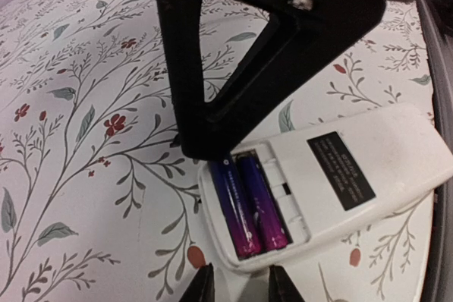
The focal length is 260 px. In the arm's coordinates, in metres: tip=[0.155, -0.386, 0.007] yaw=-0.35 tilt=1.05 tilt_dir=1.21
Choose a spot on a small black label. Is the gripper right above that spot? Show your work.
Small black label: at (353, 190)
Spot straight below the gripper: (241, 275)
Gap right in the picture ≈ 0.047 m
Gap up in the picture ≈ 0.031 m
Picture right, in the arm's axes = (cos(yaw), sin(yaw)) = (cos(-0.35), sin(-0.35)) = (0.939, -0.343)
Picture up, in the arm's axes = (-sin(yaw), cos(yaw)) = (0.343, 0.939)
Move = gap right × picture right + gap up × picture up = 0.047 × (0.939, -0.343) + 0.031 × (0.343, 0.939) = (0.055, 0.013) m
Target = tip + move = (0.155, -0.386) + (0.055, 0.013) = (0.210, -0.373) m
Distance to move = √(0.055² + 0.013²) = 0.057 m
Lined up (within 0.02 m)? 0.057 ≥ 0.02, so no
